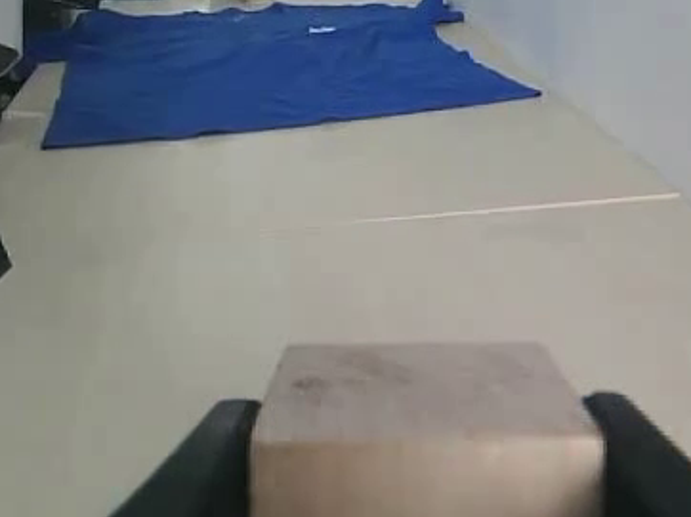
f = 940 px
> Looking at this photo, is the blue cloth at [270, 69] farther from the camera than the spot at pixel [86, 481]? (yes/no)
yes
> Tell me how far it is between the blue cloth at [270, 69] and the spot at pixel [86, 481].
around 767 mm
> Which one is more in the foreground, the spot at pixel [434, 23] or the spot at pixel [46, 117]?
the spot at pixel [46, 117]
> How far off is the spot at pixel [201, 166] from whoever took this picture?
around 927 mm
> How far does the spot at pixel [201, 166] sit from the spot at pixel [298, 94]?
around 227 mm
